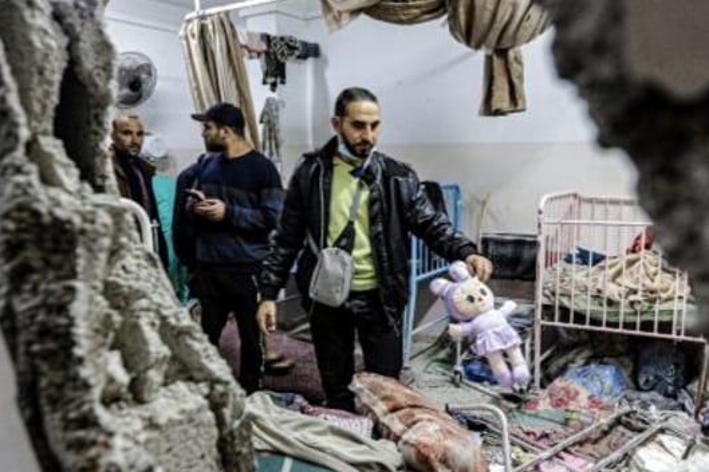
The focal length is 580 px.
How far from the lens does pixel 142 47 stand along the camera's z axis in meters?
5.33

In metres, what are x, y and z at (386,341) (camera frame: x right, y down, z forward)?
(0.13, 0.41, 2.24)

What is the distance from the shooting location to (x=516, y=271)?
3849 millimetres

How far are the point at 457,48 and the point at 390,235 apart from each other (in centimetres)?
267

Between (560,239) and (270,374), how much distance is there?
1.81 m

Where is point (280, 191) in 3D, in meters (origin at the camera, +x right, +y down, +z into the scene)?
(-0.32, -0.19, 2.61)

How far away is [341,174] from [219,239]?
70 cm

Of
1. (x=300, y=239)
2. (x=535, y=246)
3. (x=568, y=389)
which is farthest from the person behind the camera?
(x=535, y=246)

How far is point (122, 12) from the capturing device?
16.7 ft

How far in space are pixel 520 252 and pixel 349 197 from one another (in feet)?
6.61

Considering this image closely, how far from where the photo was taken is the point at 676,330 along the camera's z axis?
2708 millimetres

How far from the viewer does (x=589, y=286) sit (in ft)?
9.72

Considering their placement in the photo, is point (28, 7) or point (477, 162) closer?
point (28, 7)

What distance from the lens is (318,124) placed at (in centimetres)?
521

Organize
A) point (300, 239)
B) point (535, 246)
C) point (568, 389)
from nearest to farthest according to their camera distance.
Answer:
point (300, 239) < point (568, 389) < point (535, 246)

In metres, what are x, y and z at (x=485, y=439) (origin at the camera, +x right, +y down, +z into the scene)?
(0.53, 0.82, 2.29)

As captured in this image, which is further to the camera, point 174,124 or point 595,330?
point 174,124

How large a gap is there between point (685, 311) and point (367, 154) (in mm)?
1788

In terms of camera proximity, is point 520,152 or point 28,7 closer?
point 28,7

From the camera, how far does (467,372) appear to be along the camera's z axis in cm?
320

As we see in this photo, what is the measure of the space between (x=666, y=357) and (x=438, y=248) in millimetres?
1570

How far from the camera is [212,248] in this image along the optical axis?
2601mm

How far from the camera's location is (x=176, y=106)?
17.9ft
